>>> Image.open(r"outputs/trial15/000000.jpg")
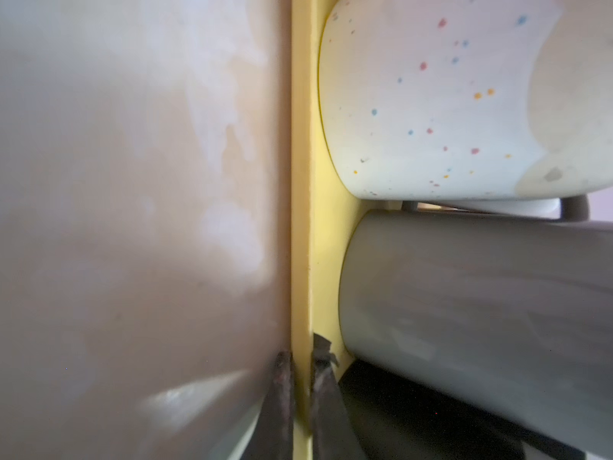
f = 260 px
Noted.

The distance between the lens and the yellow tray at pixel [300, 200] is 3.5 inches.
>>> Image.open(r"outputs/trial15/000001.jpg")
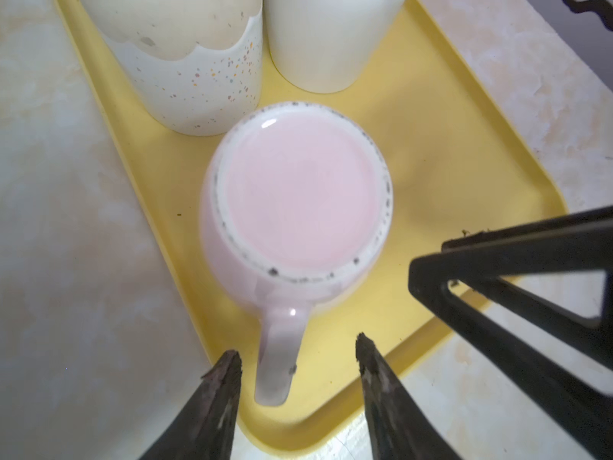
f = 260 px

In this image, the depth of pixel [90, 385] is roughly 5.6 inches.
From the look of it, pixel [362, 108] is 8.0 inches from the camera.
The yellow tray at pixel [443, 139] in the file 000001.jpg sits 8.3 inches from the camera.
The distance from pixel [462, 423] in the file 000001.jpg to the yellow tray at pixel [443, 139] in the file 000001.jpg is 7.4 inches.
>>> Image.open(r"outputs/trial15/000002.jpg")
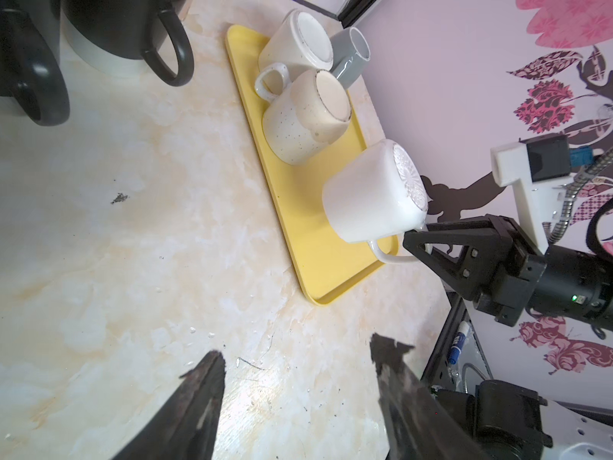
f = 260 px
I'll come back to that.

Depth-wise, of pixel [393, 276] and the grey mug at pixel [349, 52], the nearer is the grey mug at pixel [349, 52].
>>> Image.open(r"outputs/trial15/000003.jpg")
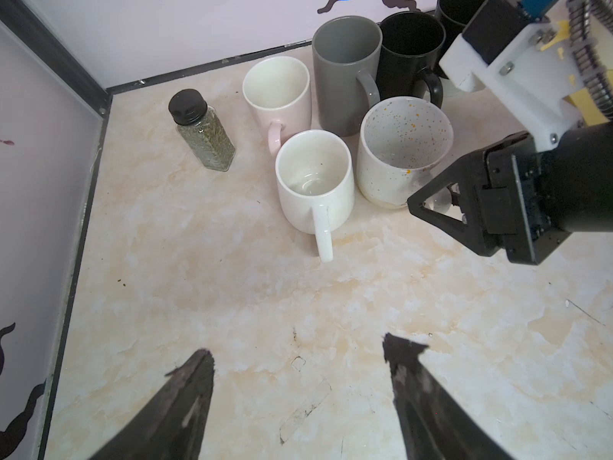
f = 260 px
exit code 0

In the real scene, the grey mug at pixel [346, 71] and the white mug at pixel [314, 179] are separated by 5.1 inches, point to point.
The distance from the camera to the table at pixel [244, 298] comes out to 12.4 inches.
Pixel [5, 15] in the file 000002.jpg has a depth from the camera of 5.1 inches.
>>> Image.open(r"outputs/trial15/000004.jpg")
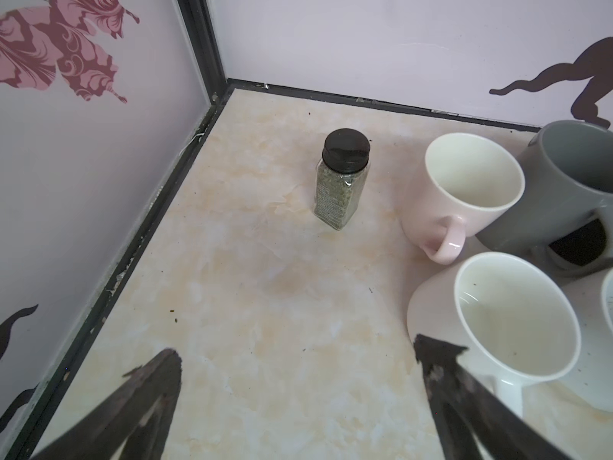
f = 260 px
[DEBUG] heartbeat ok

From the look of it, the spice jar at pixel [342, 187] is 9.7 inches from the camera.
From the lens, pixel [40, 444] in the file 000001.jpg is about 5.2 inches away.
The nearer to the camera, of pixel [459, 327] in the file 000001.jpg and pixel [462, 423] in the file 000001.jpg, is pixel [459, 327] in the file 000001.jpg.
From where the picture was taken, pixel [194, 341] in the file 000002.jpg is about 9.2 inches away.
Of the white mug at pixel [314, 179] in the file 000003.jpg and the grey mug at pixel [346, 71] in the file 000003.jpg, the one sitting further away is the white mug.
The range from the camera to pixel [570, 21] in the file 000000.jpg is 2.5 inches.
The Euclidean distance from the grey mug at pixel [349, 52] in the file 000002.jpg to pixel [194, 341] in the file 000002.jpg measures 15.9 inches.
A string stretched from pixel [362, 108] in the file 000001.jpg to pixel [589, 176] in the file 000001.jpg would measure 8.3 inches.
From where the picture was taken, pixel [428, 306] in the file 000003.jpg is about 11.5 inches away.
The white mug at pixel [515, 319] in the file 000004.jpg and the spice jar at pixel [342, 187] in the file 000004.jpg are 7.3 inches apart.
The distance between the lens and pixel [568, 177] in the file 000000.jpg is 3.2 inches.
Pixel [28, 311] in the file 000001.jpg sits 5.6 inches from the camera.
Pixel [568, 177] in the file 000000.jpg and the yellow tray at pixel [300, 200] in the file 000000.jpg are 3.3 inches apart.
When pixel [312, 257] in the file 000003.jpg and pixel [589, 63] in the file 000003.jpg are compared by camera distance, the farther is pixel [312, 257] in the file 000003.jpg.
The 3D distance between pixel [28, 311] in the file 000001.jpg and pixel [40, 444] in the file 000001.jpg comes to 2.6 inches.
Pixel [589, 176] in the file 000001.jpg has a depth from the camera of 9.1 inches.
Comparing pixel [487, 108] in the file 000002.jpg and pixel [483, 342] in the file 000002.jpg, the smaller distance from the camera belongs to pixel [487, 108] in the file 000002.jpg.
